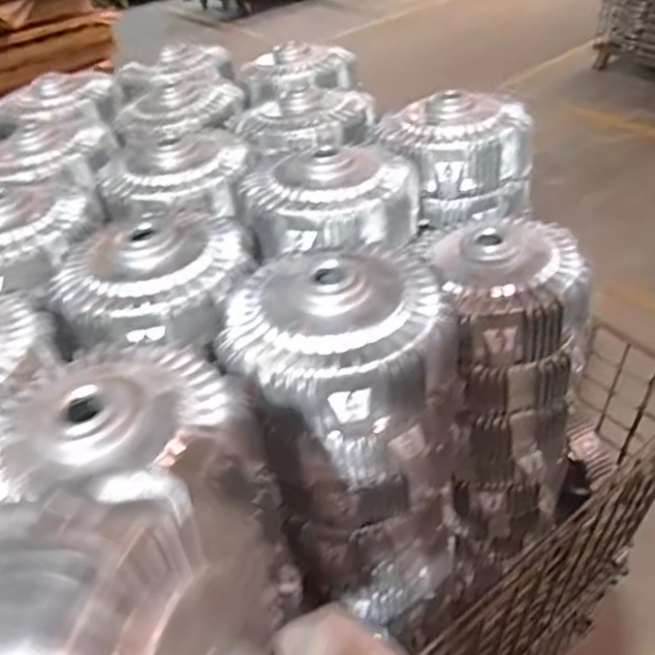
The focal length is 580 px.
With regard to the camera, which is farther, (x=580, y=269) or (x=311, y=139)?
(x=311, y=139)

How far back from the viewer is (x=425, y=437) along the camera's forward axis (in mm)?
484

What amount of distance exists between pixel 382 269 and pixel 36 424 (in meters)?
0.28

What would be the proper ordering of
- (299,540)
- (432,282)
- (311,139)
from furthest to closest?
(311,139) → (299,540) → (432,282)

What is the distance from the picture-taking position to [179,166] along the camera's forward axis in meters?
0.68

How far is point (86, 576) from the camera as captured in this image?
180 mm

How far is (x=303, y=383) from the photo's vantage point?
0.41m

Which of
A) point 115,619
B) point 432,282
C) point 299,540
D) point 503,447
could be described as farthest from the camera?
point 503,447

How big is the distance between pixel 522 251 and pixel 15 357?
46.5 centimetres

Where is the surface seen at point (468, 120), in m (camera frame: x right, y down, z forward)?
(0.163, -0.238, 0.676)

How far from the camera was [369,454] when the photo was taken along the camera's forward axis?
0.46m

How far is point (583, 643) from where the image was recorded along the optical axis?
1153 millimetres

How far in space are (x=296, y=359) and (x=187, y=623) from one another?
9.07 inches

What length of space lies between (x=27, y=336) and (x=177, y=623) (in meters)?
0.36

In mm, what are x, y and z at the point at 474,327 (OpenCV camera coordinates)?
(139, 1, 545)

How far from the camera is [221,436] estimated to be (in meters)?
0.38

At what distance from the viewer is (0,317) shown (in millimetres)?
496

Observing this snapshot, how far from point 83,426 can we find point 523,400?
16.75 inches

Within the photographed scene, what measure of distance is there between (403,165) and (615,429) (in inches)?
20.34

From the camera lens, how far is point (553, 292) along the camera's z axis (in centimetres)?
53.7

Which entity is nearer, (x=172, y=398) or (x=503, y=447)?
(x=172, y=398)

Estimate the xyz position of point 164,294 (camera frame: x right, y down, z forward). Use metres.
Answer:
(-0.143, -0.029, 0.511)

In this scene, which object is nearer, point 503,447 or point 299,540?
point 299,540
